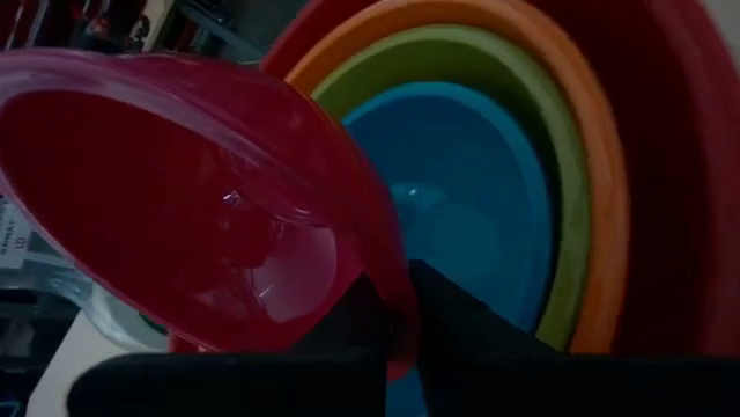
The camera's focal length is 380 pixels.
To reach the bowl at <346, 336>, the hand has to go left.
